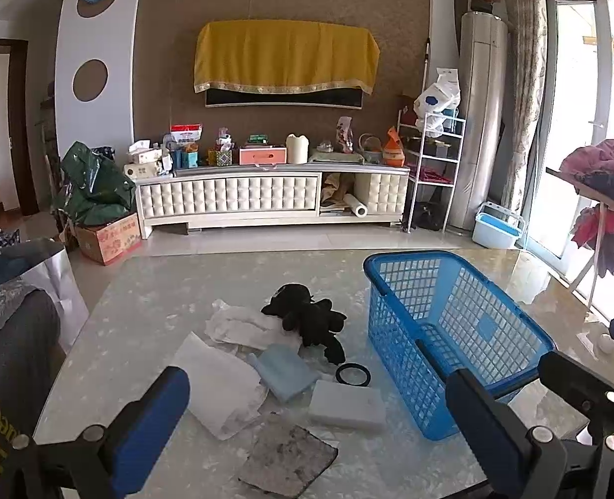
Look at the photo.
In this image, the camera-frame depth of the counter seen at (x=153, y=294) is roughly 21.1 in.
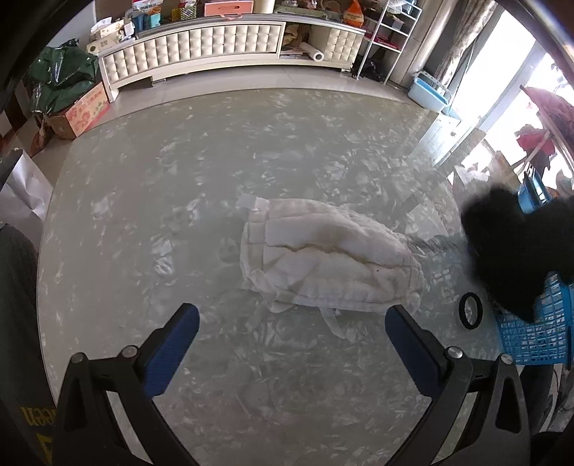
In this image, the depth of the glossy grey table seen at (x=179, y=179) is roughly 7.5 in.
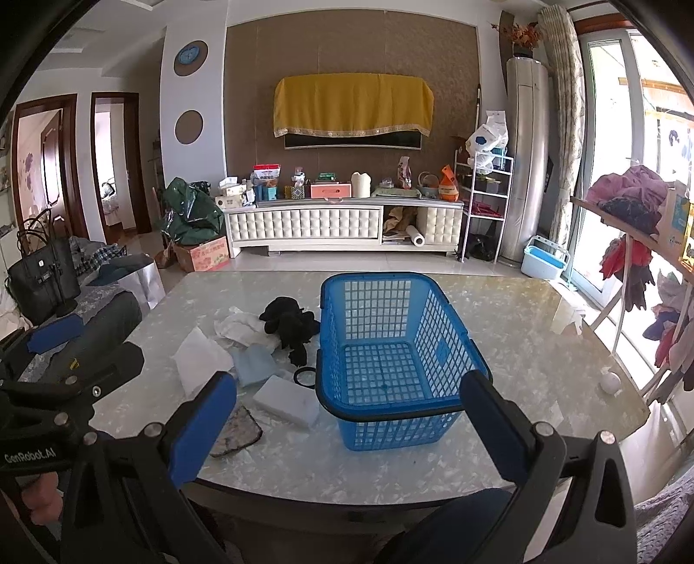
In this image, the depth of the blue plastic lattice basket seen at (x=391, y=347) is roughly 18.5 in.
